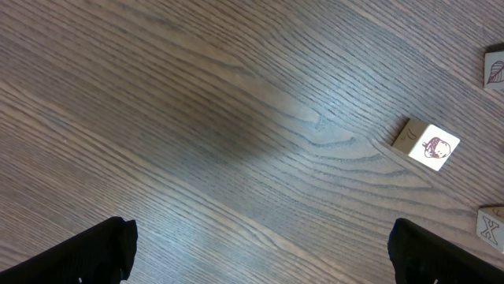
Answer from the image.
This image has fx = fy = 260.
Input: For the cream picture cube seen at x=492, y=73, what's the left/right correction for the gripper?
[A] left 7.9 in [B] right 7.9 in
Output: [B]
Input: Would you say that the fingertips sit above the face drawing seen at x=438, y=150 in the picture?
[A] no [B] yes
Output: [A]
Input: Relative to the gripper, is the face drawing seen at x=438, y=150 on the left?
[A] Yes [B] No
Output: [B]
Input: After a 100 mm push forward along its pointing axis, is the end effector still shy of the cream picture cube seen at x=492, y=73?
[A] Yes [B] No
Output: [A]
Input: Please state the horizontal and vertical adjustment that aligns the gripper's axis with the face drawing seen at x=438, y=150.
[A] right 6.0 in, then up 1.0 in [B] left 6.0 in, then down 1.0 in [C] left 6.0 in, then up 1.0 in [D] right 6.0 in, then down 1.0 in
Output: [D]
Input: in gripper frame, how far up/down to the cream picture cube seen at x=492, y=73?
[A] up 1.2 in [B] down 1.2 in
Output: [A]
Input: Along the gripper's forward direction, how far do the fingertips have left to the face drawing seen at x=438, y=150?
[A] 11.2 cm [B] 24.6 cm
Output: [A]
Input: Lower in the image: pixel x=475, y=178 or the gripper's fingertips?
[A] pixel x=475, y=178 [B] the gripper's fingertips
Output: [B]
